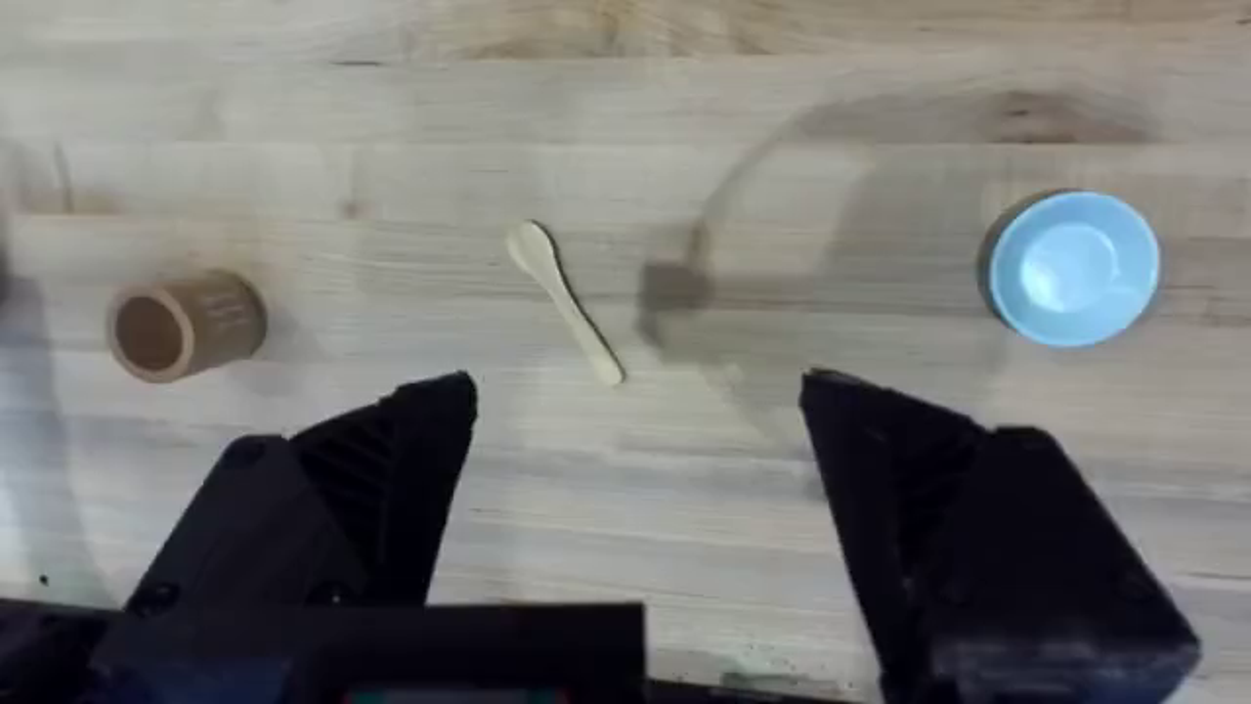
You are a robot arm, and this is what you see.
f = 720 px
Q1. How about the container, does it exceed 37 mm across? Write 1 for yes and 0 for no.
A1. 1

